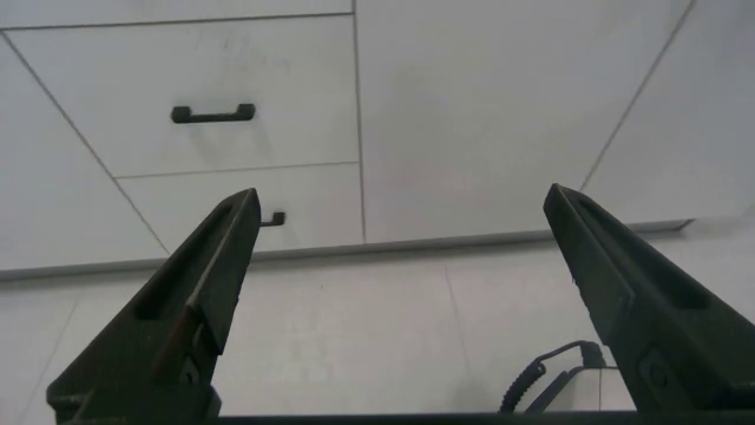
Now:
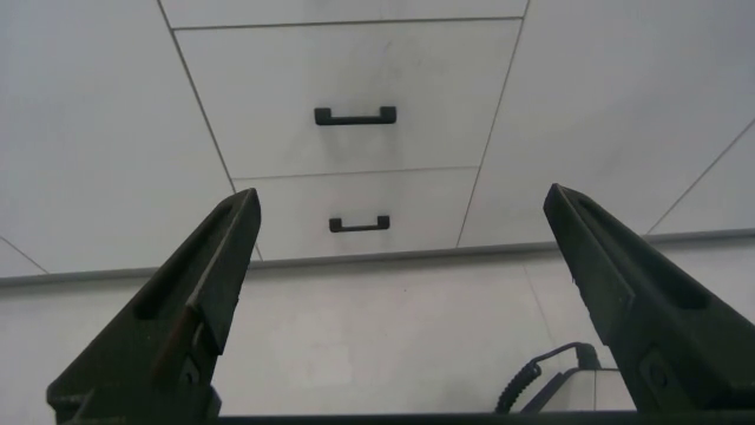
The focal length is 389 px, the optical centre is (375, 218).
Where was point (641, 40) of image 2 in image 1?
[486, 34]
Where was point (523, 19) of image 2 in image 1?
[353, 15]
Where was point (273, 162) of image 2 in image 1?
[148, 160]
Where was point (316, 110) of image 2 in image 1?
[175, 108]
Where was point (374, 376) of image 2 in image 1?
[278, 371]
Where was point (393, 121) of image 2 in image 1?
[250, 117]
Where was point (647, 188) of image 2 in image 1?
[547, 183]
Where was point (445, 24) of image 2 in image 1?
[275, 21]
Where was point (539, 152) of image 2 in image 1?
[418, 148]
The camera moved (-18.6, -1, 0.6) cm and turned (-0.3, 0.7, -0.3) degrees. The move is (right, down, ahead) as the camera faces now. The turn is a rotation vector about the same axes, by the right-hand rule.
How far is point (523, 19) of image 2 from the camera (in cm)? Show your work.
Match in image 1: (353, 15)
Lens distortion: small
With the camera's turn undone = (353, 15) rotated by (0.3, -0.7, 0.3) degrees = (349, 12)
Parallax in x = 349 − 523 = -174 px
Pixels from centre = 349 − 375 = -26 px
Depth = (focal length × move right − pixels from centre × move ahead) / parallax = (389 × (-18.6) − (-26) × 0.6) / (-174) = (-7235.4 − (-15.6)) / (-174) = -7219.8 / (-174) = 41.5 cm
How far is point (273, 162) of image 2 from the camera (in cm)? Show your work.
Match in image 1: (148, 160)
Lens distortion: small
With the camera's turn undone = (148, 160) rotated by (0.3, -0.7, 0.3) degrees = (142, 156)
Parallax in x = 142 − 273 = -131 px
Pixels from centre = 142 − 375 = -233 px
Depth = (focal length × move right − pixels from centre × move ahead) / parallax = (389 × (-18.6) − (-233) × 0.6) / (-131) = (-7235.4 − (-139.8)) / (-131) = -7095.6 / (-131) = 54.2 cm
